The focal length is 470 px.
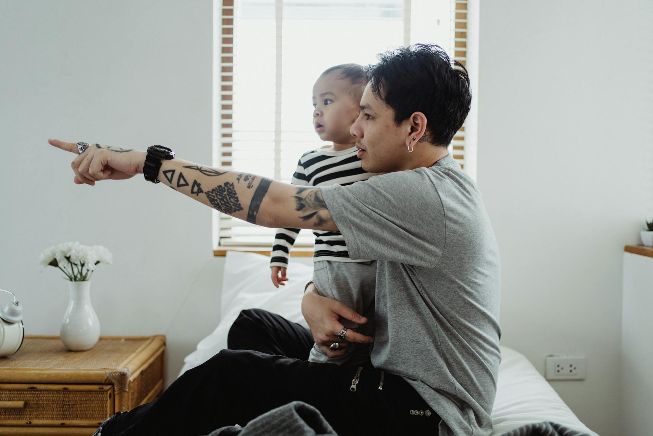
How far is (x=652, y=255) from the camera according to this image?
1797 millimetres

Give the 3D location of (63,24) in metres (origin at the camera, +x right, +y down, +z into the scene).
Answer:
(-1.14, -0.83, 2.02)

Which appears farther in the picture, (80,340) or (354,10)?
(354,10)

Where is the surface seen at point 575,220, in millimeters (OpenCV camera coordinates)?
(1071, 12, 2012)

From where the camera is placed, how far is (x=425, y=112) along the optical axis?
102 cm

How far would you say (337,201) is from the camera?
918mm

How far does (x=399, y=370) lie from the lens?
1009mm

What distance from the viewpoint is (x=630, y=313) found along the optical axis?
196cm

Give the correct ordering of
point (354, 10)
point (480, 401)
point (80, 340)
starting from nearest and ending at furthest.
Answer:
1. point (480, 401)
2. point (80, 340)
3. point (354, 10)

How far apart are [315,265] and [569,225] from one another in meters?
1.31

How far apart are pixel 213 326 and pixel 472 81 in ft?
5.21

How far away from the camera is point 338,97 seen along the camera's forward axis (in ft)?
4.30

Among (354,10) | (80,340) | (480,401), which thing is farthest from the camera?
(354,10)

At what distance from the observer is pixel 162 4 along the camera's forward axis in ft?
6.61

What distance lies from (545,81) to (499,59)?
0.21 meters

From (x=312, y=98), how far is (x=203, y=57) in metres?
0.90

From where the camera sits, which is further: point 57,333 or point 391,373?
point 57,333

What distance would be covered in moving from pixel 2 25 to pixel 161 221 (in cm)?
108

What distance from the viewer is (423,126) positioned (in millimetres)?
1022

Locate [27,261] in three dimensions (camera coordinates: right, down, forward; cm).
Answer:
(-132, 19, 206)

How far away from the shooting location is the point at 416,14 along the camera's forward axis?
2.19 metres

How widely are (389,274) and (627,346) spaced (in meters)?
1.55

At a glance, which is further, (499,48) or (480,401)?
(499,48)
